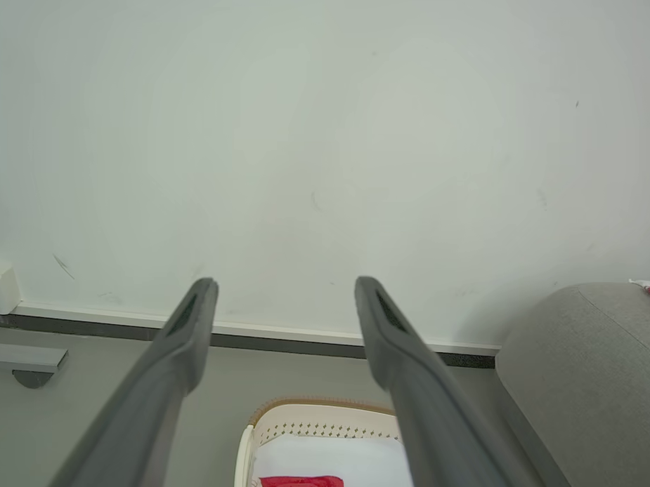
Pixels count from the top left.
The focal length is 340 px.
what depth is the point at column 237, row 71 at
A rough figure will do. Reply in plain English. In camera coordinates, the point at column 237, row 71 has a depth of 521 mm.
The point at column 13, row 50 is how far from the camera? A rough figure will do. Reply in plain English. From the lens, the point at column 13, row 50 is about 451 mm away.
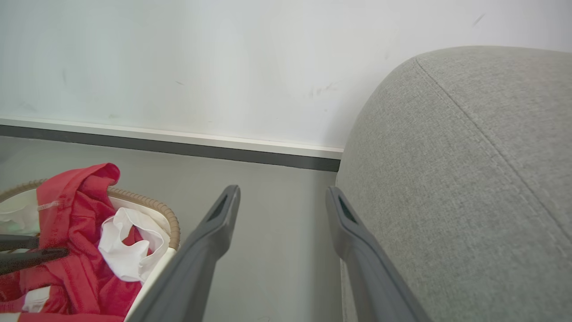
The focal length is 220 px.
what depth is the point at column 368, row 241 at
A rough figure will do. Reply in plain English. In camera coordinates, the point at column 368, row 241 has a depth of 75 mm.
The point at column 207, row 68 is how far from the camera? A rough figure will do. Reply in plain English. From the lens, the point at column 207, row 68 is about 413 mm away.
